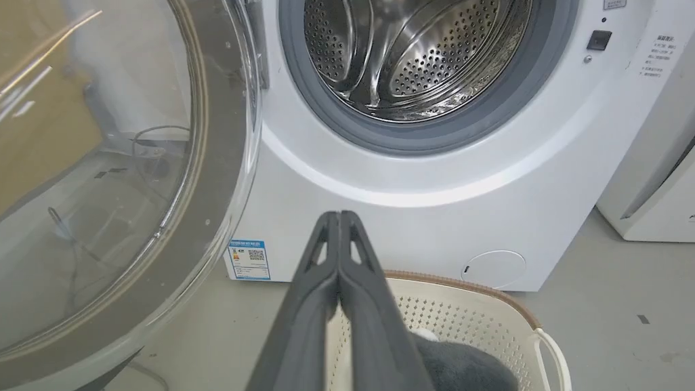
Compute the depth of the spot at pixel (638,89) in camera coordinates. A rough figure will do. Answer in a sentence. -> Its depth is about 39 cm.
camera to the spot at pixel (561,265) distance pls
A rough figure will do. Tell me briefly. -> 74 cm from the camera.
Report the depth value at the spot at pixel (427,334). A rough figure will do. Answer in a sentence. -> It's about 52 cm away.
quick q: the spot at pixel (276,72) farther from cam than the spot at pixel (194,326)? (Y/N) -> N
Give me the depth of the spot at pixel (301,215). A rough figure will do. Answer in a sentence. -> I'd say 53 cm.
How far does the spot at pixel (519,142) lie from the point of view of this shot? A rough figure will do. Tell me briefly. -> Estimated at 46 cm.
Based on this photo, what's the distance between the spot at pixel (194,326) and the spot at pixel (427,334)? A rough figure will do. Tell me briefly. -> About 41 cm, straight-line.
